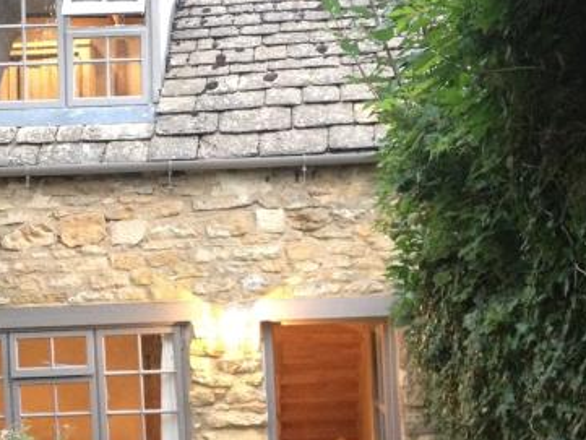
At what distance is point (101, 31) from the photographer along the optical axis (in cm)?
899

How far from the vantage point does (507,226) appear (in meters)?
5.40

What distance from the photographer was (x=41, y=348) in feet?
28.7

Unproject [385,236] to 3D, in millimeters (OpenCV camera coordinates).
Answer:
(614, 110, 8452)

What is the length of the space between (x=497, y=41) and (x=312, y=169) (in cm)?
441

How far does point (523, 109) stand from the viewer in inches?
167

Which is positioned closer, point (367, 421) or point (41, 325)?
point (41, 325)

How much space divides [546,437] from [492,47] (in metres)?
1.73

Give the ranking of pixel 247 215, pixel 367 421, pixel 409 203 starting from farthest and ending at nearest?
pixel 367 421 → pixel 247 215 → pixel 409 203

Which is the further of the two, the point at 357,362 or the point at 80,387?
the point at 357,362

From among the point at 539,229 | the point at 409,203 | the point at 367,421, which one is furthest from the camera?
the point at 367,421

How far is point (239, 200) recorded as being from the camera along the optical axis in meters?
8.53

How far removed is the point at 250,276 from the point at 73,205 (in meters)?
1.32

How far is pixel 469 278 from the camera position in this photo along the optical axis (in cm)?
606

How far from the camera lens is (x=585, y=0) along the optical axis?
3.60 m

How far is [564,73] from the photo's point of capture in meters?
3.92

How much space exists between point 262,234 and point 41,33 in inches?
90.3

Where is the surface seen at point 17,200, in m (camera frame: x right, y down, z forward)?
(-1.92, -0.14, 8.52)

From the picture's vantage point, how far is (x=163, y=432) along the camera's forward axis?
871cm

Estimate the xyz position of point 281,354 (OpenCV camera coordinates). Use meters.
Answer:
(-0.12, 1.34, 12.39)

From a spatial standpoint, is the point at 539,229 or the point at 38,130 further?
the point at 38,130

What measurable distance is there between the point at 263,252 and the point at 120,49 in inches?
74.8

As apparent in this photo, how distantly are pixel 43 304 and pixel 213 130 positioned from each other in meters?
1.69
